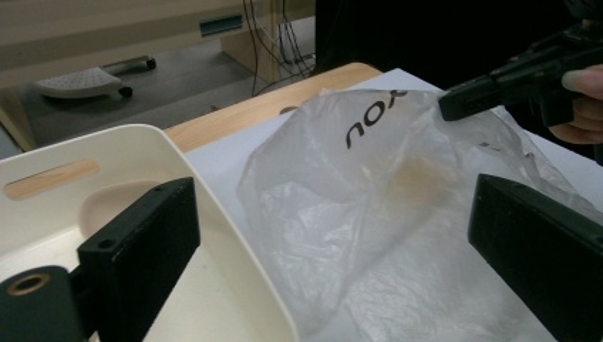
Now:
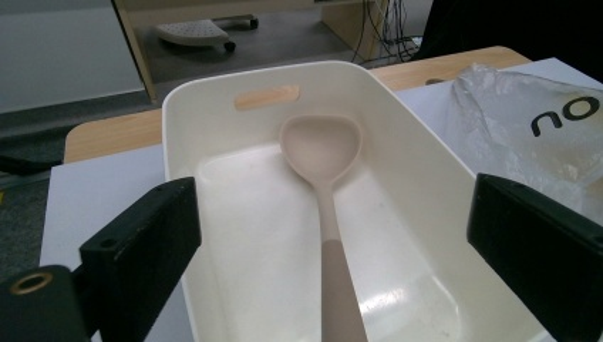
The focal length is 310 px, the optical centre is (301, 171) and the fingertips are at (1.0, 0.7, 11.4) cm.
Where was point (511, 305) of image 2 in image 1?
out of view
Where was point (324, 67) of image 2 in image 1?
[118, 133]
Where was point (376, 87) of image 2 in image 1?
[170, 147]
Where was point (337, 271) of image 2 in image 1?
out of view
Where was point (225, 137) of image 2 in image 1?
[12, 231]
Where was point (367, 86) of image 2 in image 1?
[165, 146]
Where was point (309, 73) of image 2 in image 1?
[102, 142]
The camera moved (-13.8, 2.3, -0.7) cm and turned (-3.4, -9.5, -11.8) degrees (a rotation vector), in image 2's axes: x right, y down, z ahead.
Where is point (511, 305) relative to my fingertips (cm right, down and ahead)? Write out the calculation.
In image 1: out of view, so can't triangulate
Depth by eye ≈ 20.1 cm
Right of the camera ≈ 13.8 cm
Down from the camera ≈ 8.8 cm
Offset = (right, down, depth) - fingertips = (13.8, 8.8, 20.1) - (1.0, 0.7, 11.4) = (12.8, 8.1, 8.7) cm
Between the fingers? no
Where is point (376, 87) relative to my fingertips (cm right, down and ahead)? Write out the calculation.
In image 1: (170, 147)
Lens distortion: small
Without the rotation = (170, 147) rotated by (3.4, 9.5, 11.8) degrees = (235, 110)
Disparity in x = 235 - 376 = -141 px
Pixels from centre = 235 - 301 = -66 px
Depth = (focal length * move right - pixels from centre * move ahead) / disparity = (310 * (-13.8) - (-66) * (-0.7)) / (-141) = (-4278 - 46.2) / (-141) = -4324.2 / (-141) = 30.7 cm
Right of the camera = (x - centre x) * depth / focal length = (376 - 301) * 30.7 / 310 = 7.4 cm
Down from the camera = (y - centre y) * depth / focal length = (87 - 171) * 30.7 / 310 = -8.3 cm
Offset = (right, down, depth) - fingertips = (7.4, -8.3, 30.7) - (1.0, 0.7, 11.4) = (6.4, -9.0, 19.3) cm
Between the fingers? no
